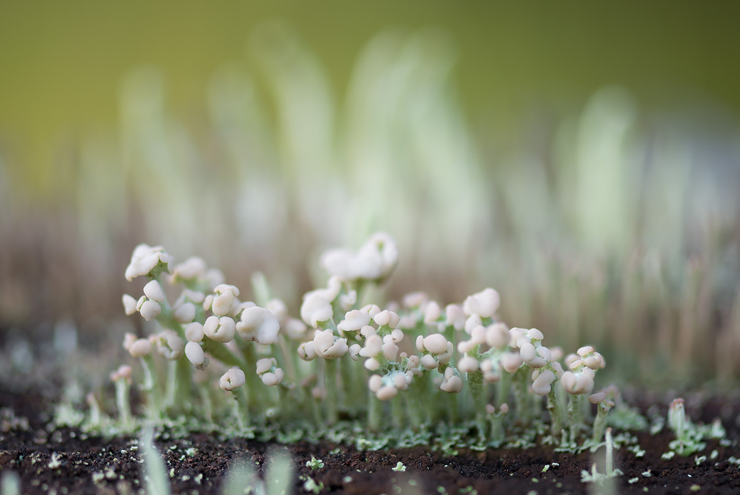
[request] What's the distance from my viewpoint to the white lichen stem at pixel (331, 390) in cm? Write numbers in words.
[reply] six centimetres
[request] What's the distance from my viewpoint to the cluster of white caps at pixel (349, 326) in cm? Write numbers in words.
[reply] five centimetres
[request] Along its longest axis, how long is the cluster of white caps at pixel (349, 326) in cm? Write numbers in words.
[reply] three centimetres
